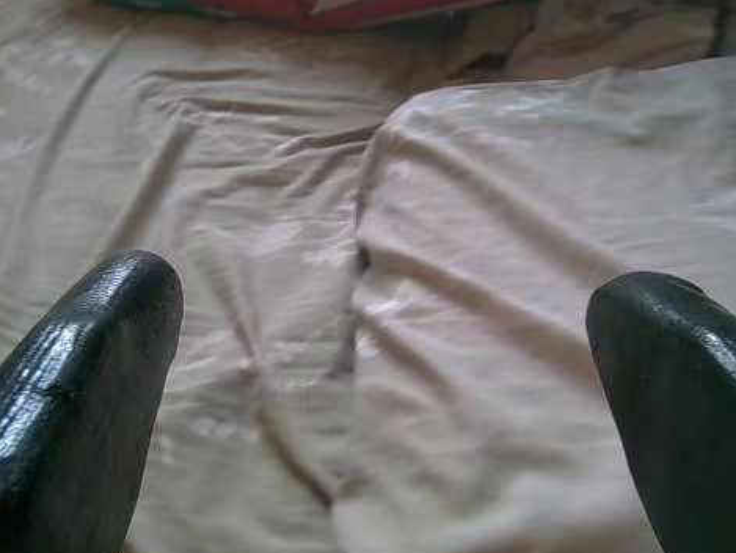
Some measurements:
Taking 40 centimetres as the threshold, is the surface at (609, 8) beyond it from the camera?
Yes.
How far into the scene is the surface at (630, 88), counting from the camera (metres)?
Its depth is about 0.536 metres.
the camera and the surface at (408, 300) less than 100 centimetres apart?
Yes.
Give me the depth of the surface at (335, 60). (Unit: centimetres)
The camera is 81.8 centimetres from the surface at (335, 60).
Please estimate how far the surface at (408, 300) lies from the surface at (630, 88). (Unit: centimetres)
Roughly 29.4 centimetres.
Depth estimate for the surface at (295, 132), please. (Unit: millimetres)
I'd estimate 712 millimetres.
